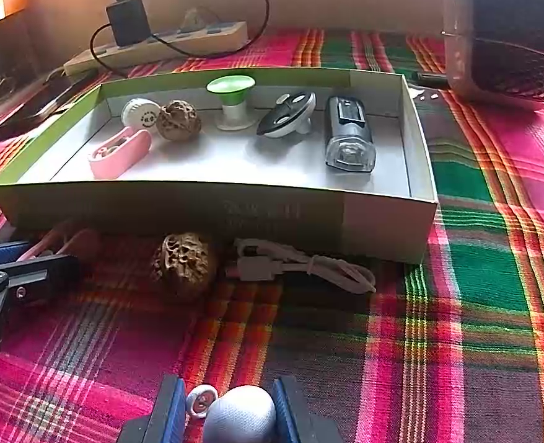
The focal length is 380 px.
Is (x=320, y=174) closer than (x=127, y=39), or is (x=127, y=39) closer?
(x=320, y=174)

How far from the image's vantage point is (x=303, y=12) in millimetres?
495

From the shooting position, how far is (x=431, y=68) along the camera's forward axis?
37.2 cm

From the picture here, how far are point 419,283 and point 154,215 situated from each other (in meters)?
0.122

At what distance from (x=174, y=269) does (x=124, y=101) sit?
0.216 metres

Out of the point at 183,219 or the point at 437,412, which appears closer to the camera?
the point at 437,412

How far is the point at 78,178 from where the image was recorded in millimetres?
238

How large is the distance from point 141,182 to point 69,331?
74 mm

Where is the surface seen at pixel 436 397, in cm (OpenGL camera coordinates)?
(6.0, -5.8, -11.5)

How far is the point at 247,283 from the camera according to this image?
0.522 ft

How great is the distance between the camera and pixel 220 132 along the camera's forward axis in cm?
26.0

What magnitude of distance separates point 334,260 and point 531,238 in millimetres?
116

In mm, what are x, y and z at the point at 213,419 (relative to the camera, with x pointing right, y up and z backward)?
(-16, -55, -95)

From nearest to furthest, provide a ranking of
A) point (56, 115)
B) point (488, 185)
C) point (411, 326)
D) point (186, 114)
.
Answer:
point (411, 326)
point (488, 185)
point (186, 114)
point (56, 115)

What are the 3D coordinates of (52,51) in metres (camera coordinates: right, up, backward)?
(-0.375, 0.328, -0.561)

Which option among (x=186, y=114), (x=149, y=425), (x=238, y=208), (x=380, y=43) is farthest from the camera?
(x=380, y=43)

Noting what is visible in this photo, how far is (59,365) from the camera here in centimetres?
13.2

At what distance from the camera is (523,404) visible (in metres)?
0.107

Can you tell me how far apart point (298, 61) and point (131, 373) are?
1.162 ft

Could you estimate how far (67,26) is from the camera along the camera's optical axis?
1.737 feet

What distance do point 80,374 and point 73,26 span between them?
2.047 feet

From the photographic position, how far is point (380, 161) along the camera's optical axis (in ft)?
0.723

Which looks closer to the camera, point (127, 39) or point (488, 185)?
point (488, 185)
